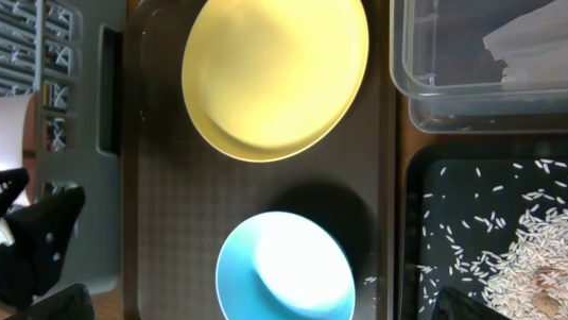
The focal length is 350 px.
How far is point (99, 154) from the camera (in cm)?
39.9
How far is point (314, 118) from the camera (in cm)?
30.7
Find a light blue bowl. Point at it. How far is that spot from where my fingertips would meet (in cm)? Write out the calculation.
Where the fingertips would meet: at (257, 316), depth ~ 9.5 cm
Light blue bowl: at (286, 287), depth ~ 32.1 cm
Forward = object depth - fingertip depth = 32.1 - 9.5 = 22.6 cm
Right of the fingertips ~ 2.6 cm
Down from the fingertips ~ 5.6 cm
Distance = sqrt(forward**2 + right**2 + down**2) = sqrt(22.6**2 + 2.6**2 + 5.6**2) = 23.4 cm
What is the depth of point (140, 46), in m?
0.409
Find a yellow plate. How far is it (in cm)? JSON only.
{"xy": [276, 54], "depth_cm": 32.6}
